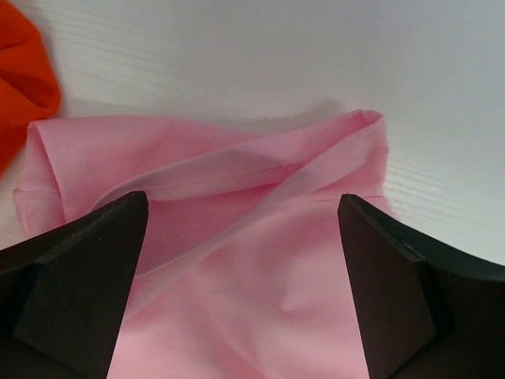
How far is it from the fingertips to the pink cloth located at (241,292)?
around 7cm
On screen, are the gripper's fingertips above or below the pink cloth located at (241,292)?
above
